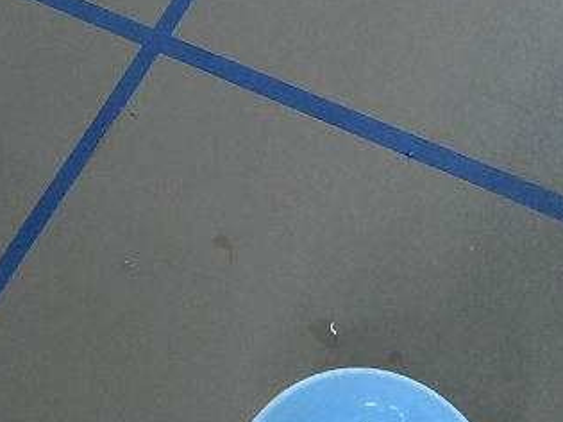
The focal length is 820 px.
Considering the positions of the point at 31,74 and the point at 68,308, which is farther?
the point at 31,74

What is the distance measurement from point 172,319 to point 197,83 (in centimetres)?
11.0

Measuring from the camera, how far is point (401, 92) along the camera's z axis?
35.7 centimetres

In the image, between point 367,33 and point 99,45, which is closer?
point 367,33

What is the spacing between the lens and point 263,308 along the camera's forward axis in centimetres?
33.7

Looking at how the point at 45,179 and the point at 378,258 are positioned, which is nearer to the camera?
the point at 378,258

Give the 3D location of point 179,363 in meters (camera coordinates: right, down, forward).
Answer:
(-0.041, 0.061, 0.335)

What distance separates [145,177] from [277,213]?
6.3cm

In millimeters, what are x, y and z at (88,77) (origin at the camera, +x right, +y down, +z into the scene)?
(-92, -64, 390)

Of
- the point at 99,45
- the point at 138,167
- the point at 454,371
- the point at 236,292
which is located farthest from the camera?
the point at 99,45

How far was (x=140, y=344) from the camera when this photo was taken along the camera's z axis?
341mm

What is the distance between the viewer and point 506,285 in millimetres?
322

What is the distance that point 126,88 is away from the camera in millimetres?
384

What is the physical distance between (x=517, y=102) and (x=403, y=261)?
0.084 m

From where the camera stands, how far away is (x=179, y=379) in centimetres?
33.3

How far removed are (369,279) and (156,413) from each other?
0.324 ft

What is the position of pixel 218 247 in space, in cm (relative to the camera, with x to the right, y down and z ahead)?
(-2.6, 1.5, 34.8)

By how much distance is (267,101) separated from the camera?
368mm

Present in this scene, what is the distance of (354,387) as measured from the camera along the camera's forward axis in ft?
0.838

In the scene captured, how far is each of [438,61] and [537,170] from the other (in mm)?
65

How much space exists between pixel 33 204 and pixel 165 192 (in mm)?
62

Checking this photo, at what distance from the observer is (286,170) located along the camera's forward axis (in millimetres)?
355

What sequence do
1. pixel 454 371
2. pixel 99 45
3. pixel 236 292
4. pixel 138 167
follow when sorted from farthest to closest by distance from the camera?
pixel 99 45
pixel 138 167
pixel 236 292
pixel 454 371
